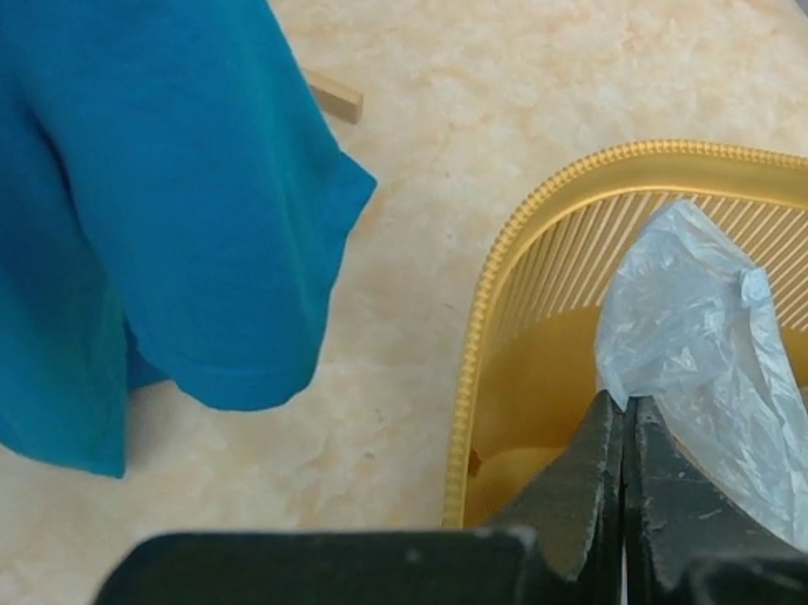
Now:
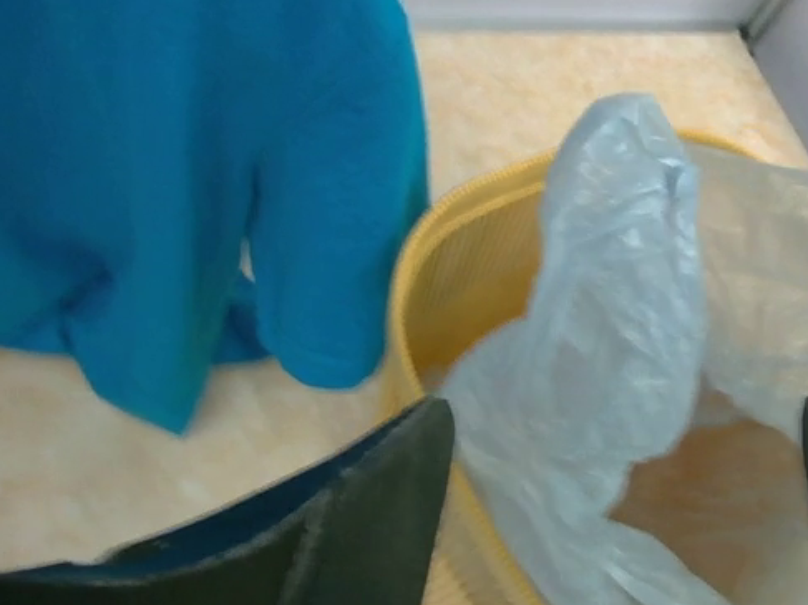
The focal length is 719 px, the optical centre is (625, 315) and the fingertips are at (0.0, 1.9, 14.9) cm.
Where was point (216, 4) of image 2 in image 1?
out of view
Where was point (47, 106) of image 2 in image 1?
out of view
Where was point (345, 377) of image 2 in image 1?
[259, 388]
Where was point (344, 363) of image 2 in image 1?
[249, 371]
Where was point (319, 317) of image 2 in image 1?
[192, 317]
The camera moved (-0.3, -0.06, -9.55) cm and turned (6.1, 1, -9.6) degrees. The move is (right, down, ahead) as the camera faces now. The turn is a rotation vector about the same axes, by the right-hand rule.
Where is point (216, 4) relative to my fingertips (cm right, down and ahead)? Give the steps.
Same point in image 1: out of view, so can't triangulate
Depth by eye ≈ 20.3 cm
Right of the camera ≈ -11.7 cm
Down from the camera ≈ -8.9 cm
Offset = (right, down, depth) - fingertips = (-11.7, -8.9, 20.3) - (0.0, 1.9, 14.9) = (-11.7, -10.8, 5.4) cm
Between the fingers? no
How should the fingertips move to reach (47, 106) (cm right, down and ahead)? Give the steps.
Same point in image 1: out of view, so can't triangulate
Depth by eye ≈ 26.0 cm
Right of the camera ≈ -21.3 cm
Down from the camera ≈ -7.7 cm
Offset = (right, down, depth) - fingertips = (-21.3, -7.7, 26.0) - (0.0, 1.9, 14.9) = (-21.3, -9.6, 11.1) cm
Between the fingers? no
